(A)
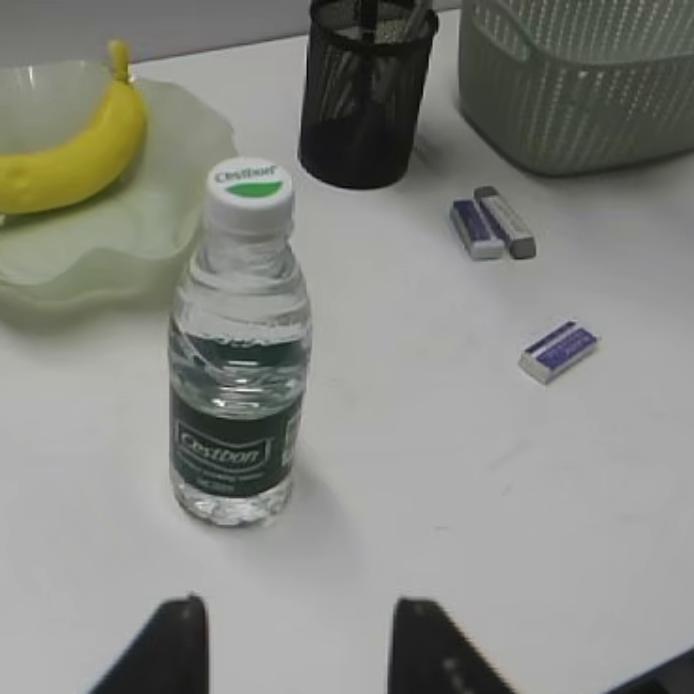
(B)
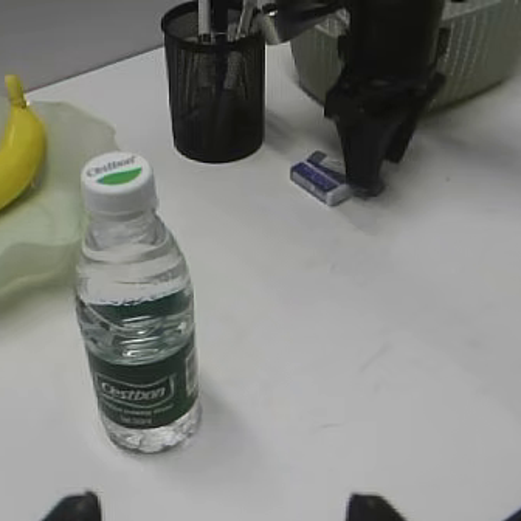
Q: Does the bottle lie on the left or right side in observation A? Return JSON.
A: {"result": "left"}
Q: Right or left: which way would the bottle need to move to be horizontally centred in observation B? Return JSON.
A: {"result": "right"}
